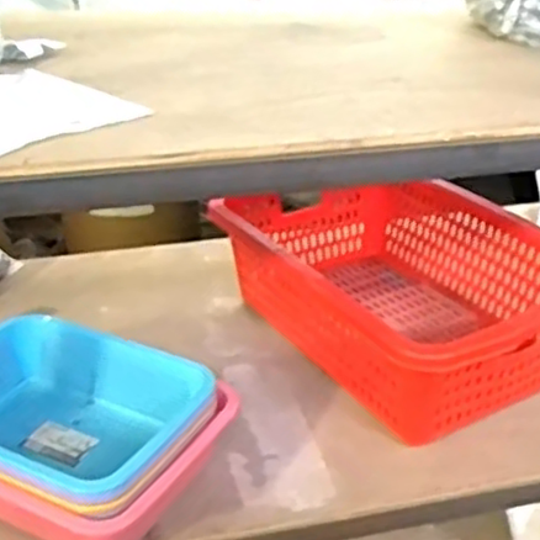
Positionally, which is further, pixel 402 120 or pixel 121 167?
pixel 402 120

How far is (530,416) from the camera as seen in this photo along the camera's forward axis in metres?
0.901

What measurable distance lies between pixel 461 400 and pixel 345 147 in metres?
0.360

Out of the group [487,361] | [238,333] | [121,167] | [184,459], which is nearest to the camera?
[121,167]

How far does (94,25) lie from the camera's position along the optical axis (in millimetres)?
1039

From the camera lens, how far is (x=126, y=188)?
602 millimetres

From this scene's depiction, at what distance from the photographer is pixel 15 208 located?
57.7cm

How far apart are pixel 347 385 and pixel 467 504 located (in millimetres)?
190

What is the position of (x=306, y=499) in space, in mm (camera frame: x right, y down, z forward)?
(35, 220, 800)

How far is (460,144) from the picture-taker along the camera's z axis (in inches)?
24.88

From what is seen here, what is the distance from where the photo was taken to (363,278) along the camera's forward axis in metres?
1.200

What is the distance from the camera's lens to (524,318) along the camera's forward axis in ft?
2.688

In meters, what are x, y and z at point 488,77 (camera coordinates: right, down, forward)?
(0.230, -0.203, 0.839)

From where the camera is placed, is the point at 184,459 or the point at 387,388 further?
the point at 387,388

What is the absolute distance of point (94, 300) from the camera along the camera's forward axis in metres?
1.144

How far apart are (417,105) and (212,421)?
35.0cm

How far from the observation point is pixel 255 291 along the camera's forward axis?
109.3cm

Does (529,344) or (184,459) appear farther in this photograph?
(529,344)

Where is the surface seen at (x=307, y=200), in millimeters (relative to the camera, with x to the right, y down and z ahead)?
(55, -102, 1176)

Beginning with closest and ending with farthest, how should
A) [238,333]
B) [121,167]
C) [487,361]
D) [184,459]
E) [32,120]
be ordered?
[121,167]
[32,120]
[184,459]
[487,361]
[238,333]

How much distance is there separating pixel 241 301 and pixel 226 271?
0.062 m

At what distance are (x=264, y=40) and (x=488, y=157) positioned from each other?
417 mm

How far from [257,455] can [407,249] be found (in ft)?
1.558
